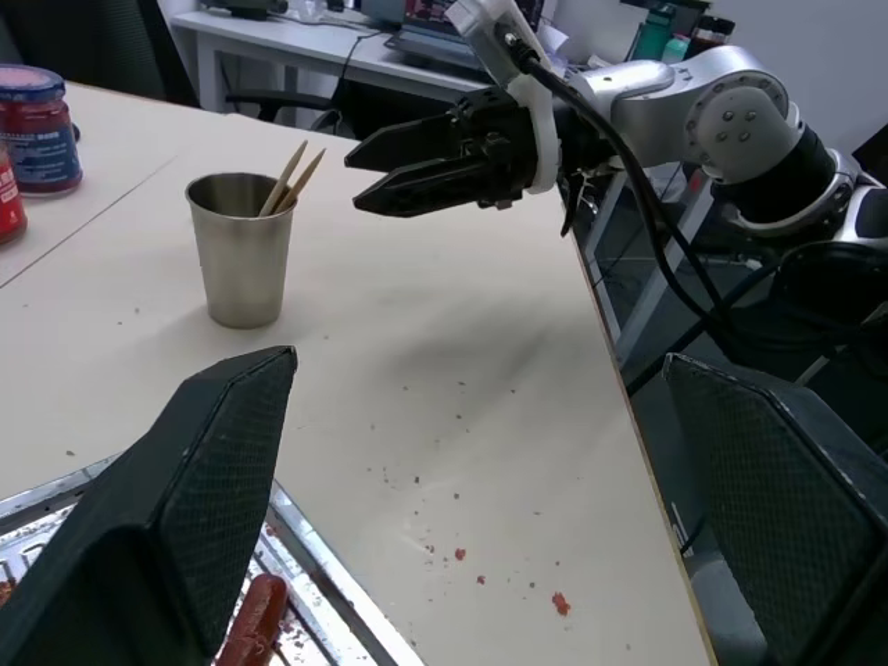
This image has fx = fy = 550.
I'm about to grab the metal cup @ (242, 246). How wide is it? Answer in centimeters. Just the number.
5.2

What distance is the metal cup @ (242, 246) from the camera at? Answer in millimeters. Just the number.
322

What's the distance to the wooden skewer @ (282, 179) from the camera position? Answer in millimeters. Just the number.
338

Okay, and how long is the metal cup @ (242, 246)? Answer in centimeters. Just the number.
9.8

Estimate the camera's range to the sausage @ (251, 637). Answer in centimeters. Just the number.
19.2

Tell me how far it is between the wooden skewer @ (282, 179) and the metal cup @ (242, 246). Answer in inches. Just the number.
2.0

